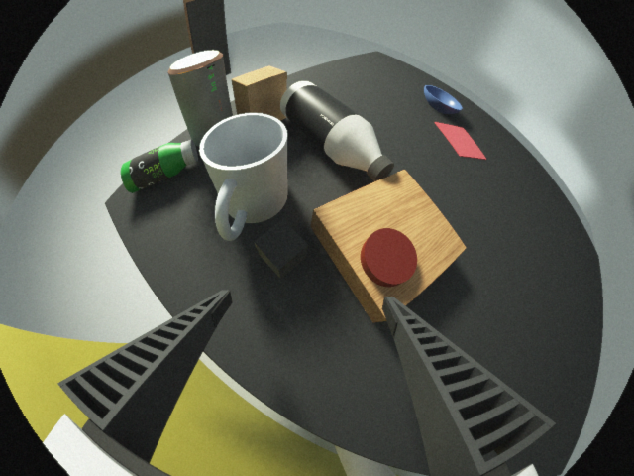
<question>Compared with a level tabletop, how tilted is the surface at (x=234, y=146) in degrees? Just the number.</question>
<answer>90</answer>
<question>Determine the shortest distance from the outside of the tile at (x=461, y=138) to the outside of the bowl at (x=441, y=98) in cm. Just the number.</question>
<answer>3.3</answer>
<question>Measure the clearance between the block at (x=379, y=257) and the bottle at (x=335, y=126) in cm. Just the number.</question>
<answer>0.5</answer>
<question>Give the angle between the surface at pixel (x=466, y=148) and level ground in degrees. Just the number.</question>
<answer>0</answer>
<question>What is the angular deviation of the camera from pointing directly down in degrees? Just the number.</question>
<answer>25</answer>
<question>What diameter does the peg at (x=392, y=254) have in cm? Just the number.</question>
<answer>4.7</answer>
